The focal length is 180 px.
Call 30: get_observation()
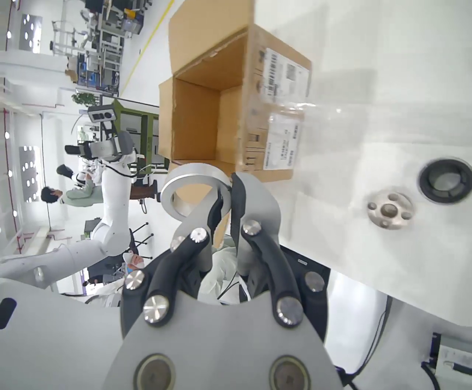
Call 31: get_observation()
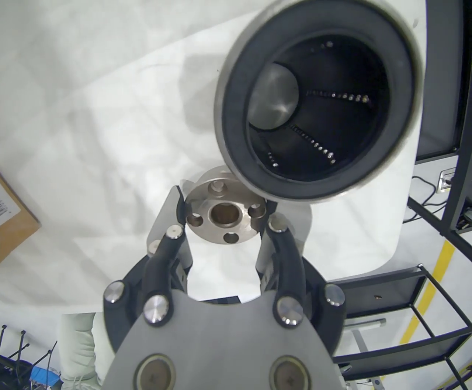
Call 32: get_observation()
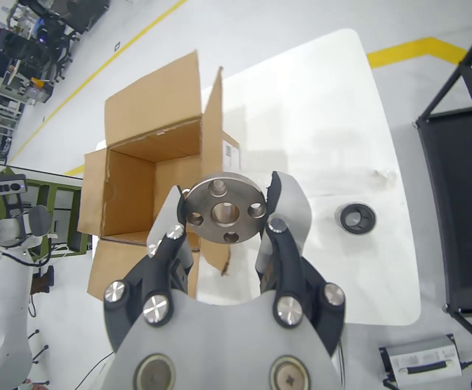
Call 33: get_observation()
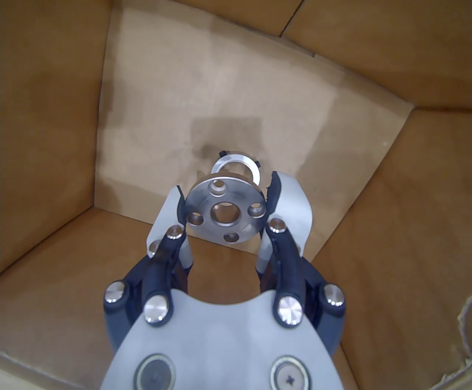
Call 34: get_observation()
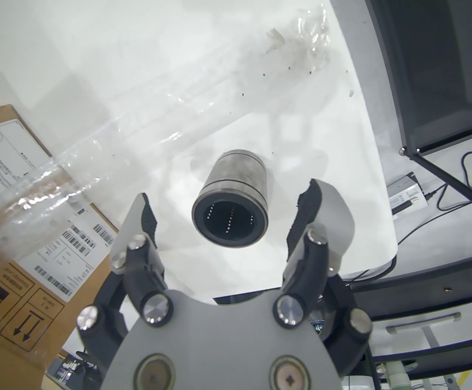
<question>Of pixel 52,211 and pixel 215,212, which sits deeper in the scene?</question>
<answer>pixel 52,211</answer>
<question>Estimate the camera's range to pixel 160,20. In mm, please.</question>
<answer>119</answer>
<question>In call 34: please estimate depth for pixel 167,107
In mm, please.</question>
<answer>153</answer>
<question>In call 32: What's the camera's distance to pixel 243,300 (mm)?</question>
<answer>401</answer>
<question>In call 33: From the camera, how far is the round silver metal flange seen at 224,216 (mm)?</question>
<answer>117</answer>
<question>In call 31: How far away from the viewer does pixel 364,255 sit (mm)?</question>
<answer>163</answer>
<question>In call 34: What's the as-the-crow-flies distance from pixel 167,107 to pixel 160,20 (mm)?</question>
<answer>62</answer>
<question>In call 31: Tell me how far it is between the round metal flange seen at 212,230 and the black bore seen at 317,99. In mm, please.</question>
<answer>95</answer>
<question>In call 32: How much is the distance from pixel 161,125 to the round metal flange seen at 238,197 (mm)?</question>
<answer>299</answer>
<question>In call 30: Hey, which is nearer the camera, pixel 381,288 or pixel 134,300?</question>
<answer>pixel 134,300</answer>
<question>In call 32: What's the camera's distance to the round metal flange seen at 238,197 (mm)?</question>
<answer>113</answer>
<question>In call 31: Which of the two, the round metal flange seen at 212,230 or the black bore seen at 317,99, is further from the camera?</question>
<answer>round metal flange</answer>
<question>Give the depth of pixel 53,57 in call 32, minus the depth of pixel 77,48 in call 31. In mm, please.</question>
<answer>2882</answer>
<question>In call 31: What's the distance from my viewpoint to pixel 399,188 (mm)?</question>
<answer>124</answer>
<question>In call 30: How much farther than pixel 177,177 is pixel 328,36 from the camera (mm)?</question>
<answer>178</answer>
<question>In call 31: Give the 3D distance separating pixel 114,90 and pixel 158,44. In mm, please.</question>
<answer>38</answer>
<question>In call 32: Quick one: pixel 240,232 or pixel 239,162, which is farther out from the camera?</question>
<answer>pixel 239,162</answer>
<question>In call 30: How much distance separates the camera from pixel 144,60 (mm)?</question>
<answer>3345</answer>
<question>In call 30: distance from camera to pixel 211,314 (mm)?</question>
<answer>56</answer>
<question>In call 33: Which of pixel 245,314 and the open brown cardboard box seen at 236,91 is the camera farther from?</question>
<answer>open brown cardboard box seen at 236,91</answer>
